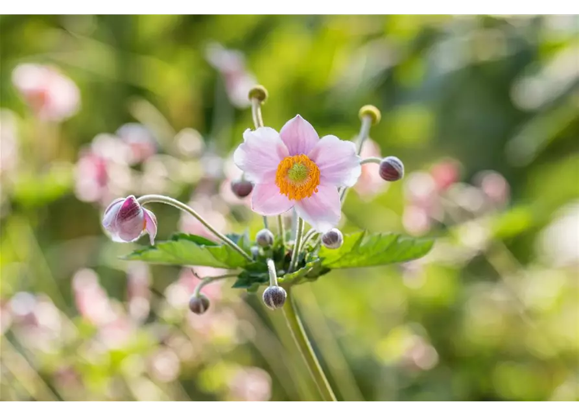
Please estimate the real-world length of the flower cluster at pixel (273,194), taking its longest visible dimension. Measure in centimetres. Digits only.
12.4
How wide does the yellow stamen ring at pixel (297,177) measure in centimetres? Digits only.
1.9
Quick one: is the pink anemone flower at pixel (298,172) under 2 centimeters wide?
no
